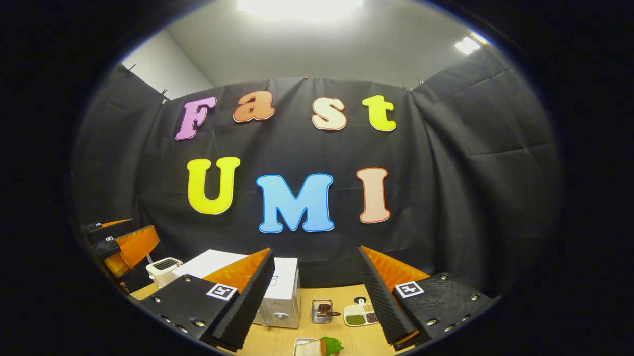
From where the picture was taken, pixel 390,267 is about 0.097m away.
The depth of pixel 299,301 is 0.472m.
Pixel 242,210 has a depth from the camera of 0.690m.
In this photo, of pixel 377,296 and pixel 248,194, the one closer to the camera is pixel 377,296.
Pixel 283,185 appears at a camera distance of 0.738m.
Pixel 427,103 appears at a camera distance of 0.748m.
